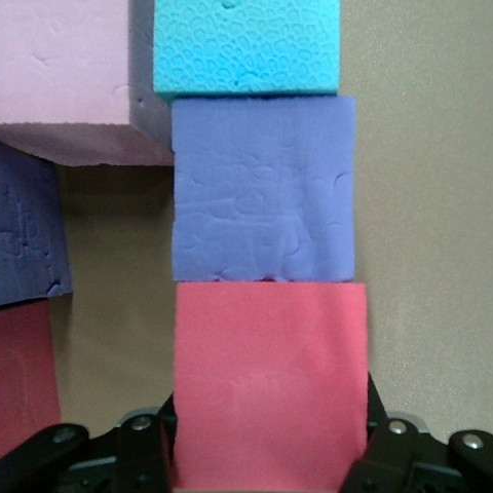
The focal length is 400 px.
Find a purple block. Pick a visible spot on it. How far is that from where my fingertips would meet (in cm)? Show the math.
Where the fingertips would meet: at (280, 401), depth ≈ 16.4 cm
Purple block: at (264, 164), depth ≈ 12.5 cm
Ahead = object depth − fingertip depth = 12.5 − 16.4 = -3.9 cm
Right of the fingertips ≈ -0.2 cm
Down from the fingertips ≈ -8.9 cm
Total distance = √(ahead² + right² + down²) = √((-3.9)² + (-0.2)² + (-8.9)²) = 9.7 cm
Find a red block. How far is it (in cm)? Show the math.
Position in the image: (271, 362)
Opposite edges: (175, 386), (366, 386)
Size in pixels = 366 − 175 = 191 px
True size ≈ 5.8 cm
Depth = focal length × true size / size in pixels = 400 × 5.8 / 191 = 12.1 cm
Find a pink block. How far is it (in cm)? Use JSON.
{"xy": [63, 91], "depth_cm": 12.6}
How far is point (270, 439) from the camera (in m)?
0.119
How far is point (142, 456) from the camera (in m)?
0.093
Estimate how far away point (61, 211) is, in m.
0.186
